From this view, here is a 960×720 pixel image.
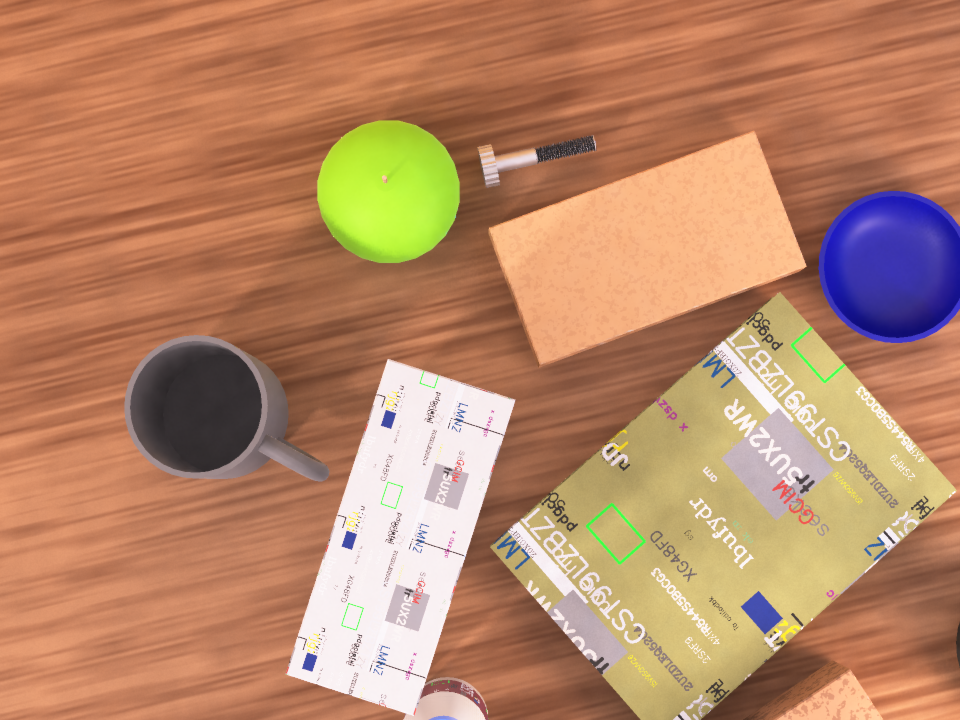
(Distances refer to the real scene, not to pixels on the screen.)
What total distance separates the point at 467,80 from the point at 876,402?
29.6 cm

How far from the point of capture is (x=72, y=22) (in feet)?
3.471

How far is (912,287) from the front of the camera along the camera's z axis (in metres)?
1.043

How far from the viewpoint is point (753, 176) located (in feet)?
3.358

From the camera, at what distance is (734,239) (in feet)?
3.350

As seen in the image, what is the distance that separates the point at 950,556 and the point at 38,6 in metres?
0.612

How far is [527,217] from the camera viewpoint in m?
1.022

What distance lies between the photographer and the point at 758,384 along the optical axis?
1.017m

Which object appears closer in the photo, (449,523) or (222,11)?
(449,523)

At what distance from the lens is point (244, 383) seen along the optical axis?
40.92 inches

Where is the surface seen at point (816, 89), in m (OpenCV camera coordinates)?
(0.194, -0.156, 1.055)

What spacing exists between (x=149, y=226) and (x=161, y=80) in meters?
0.085

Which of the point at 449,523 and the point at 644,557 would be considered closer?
the point at 449,523

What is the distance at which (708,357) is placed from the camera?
3.341 ft

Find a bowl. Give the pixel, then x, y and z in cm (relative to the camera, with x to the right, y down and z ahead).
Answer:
(892, 266), at (23.6, -5.3, 104.4)

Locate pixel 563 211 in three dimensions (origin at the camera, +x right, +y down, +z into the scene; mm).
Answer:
(47, -83, 1022)

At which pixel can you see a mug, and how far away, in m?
(211, 412), 1.038 m

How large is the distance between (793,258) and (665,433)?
12.1 cm

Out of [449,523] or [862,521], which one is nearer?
[449,523]
